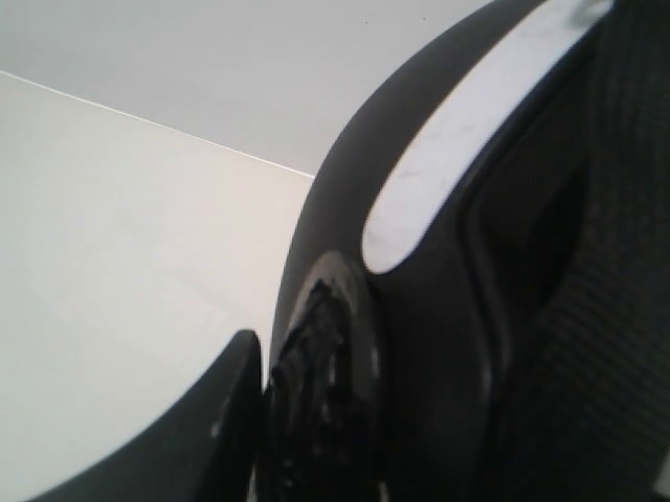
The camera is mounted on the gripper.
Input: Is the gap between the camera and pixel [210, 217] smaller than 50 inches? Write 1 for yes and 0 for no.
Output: 1
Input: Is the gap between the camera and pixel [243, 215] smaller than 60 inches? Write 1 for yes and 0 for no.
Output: 1
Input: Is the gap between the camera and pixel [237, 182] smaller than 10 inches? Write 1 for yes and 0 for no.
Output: 0
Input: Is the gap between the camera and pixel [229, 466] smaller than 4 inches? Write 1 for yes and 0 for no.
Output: 1
